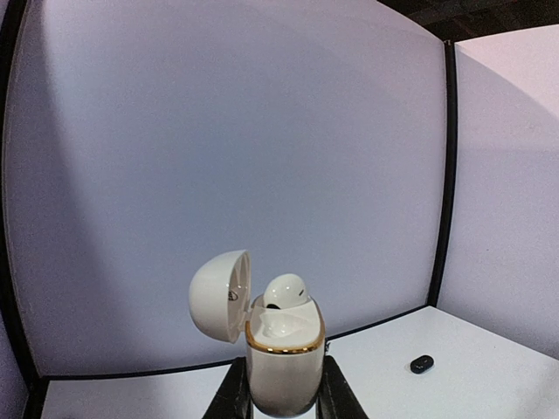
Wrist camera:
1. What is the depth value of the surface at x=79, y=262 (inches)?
18.8 inches from the camera.
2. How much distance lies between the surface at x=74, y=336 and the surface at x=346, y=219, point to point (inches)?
Roughly 26.5 inches.
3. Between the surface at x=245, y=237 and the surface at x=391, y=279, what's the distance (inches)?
Around 19.3 inches.
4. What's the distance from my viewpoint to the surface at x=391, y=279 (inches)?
About 32.8 inches from the camera.
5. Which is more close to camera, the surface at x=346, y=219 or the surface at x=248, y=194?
The surface at x=248, y=194 is the nearer one.
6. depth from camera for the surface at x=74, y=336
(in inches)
19.1 inches, roughly.
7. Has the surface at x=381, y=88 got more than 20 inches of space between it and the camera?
yes
